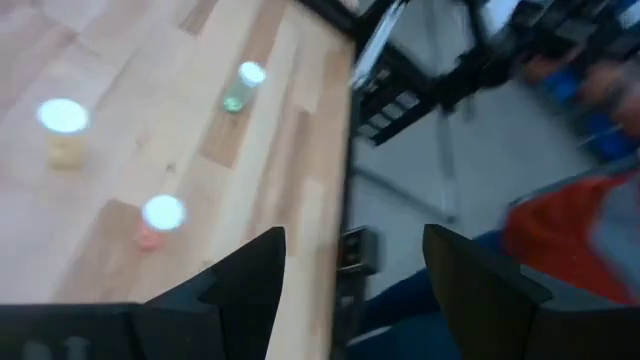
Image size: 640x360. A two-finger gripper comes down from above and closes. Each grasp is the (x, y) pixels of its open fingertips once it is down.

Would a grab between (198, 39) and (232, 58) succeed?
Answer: No

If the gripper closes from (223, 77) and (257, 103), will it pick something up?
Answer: Yes

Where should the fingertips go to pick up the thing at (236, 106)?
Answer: [[222, 76], [258, 102]]

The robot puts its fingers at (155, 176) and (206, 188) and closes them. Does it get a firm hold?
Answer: No

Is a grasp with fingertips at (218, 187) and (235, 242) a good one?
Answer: No

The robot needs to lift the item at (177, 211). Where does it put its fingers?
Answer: [[125, 210], [181, 241]]

